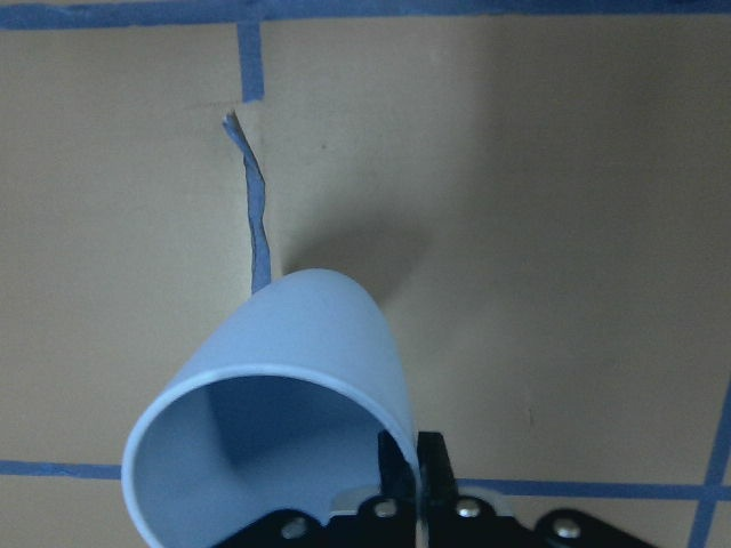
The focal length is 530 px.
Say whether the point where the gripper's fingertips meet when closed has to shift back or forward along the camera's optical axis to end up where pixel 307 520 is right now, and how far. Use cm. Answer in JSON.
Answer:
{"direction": "back", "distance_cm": 5.3}

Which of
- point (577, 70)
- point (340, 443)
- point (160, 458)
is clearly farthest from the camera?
point (577, 70)

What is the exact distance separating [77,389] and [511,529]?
0.258m

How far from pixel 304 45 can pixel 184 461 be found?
0.173m

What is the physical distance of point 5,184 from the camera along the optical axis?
0.835 ft

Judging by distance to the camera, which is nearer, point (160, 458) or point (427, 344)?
point (160, 458)

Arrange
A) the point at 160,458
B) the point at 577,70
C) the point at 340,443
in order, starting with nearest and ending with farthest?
the point at 160,458
the point at 340,443
the point at 577,70

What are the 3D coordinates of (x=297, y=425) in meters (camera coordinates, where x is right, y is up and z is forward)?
(-0.029, -0.060, 0.213)

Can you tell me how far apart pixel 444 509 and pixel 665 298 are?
0.640ft

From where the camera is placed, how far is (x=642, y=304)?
25.8 centimetres

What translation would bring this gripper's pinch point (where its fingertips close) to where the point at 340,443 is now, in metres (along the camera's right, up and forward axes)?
(-0.023, -0.007, 0.043)

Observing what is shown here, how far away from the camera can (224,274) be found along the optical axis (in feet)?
0.864

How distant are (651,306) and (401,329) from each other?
12.2 centimetres

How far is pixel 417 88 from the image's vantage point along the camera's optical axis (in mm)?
233

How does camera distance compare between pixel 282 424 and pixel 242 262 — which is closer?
pixel 282 424

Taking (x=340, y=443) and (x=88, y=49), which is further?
(x=88, y=49)

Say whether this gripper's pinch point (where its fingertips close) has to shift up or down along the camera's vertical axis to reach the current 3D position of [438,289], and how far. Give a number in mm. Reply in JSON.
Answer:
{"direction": "up", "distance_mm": 51}

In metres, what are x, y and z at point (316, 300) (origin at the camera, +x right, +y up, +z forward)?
(-0.018, -0.008, 0.181)

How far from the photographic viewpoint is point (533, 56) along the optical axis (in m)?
0.227

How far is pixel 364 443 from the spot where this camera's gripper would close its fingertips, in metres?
0.041

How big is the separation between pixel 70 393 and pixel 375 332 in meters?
0.196

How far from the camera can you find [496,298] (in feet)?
0.855

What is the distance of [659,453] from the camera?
0.926ft

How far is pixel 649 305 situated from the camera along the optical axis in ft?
0.846

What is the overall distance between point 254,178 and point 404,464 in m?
0.159

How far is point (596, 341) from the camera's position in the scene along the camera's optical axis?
0.869 feet

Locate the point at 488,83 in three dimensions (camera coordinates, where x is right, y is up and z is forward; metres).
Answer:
(0.052, 0.084, 0.231)
